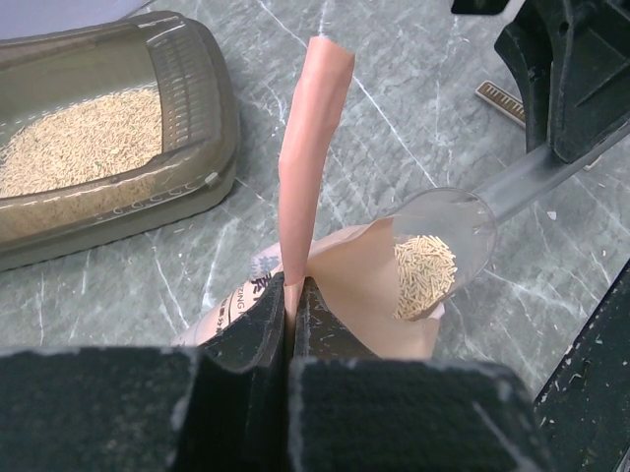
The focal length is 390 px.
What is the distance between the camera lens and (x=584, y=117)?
0.695 feet

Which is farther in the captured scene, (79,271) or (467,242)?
(79,271)

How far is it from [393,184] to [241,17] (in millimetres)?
360

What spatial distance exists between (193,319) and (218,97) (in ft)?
0.710

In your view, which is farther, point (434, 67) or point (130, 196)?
point (434, 67)

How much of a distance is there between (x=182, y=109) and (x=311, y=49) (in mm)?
325

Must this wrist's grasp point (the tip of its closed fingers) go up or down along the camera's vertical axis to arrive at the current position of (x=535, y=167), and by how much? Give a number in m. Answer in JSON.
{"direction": "up", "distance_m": 0.059}

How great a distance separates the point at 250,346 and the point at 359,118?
407 millimetres

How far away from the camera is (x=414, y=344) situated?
0.182 metres

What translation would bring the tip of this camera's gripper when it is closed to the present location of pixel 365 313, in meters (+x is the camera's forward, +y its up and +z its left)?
(0.012, -0.014, -0.028)

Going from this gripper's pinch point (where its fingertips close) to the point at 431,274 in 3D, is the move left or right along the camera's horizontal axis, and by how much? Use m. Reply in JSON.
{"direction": "right", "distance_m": 0.068}

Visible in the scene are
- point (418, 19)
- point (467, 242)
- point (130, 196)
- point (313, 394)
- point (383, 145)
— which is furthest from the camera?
point (418, 19)

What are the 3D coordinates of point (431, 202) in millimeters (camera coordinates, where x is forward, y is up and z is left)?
(216, 20, -66)

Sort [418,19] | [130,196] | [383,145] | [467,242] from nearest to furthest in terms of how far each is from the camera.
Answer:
[467,242] → [130,196] → [383,145] → [418,19]

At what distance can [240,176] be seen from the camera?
0.428 m

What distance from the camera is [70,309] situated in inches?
14.78

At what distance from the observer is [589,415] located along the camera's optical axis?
0.960 ft

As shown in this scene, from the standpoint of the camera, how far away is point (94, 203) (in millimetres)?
332

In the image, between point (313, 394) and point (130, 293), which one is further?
point (130, 293)

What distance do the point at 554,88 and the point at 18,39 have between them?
0.539m

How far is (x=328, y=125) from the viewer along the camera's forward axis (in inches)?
3.99

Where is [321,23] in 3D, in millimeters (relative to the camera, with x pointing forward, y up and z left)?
(534, 301, -11)

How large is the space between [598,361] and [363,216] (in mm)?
232

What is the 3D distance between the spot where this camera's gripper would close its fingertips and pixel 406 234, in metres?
0.085

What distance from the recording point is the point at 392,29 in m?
0.514

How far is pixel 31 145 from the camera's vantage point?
0.469 metres

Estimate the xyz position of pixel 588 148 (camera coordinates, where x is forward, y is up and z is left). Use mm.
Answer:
(208, 49, -150)
